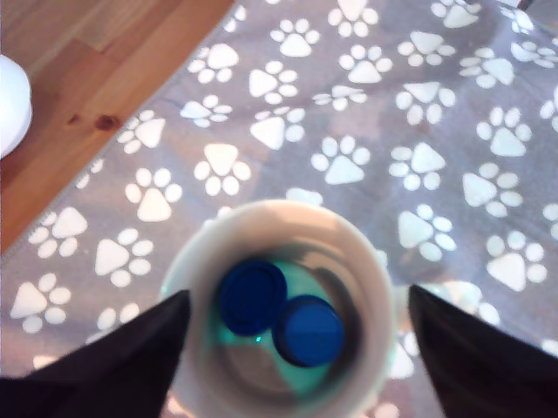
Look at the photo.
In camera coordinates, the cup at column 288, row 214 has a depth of 14.3 cm.
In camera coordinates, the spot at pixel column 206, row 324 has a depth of 15.9 cm.
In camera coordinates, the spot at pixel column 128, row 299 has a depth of 20.0 cm.
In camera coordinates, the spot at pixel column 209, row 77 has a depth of 24.6 cm.
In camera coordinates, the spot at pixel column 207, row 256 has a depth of 14.5 cm.
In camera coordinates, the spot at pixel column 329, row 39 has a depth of 25.2 cm.
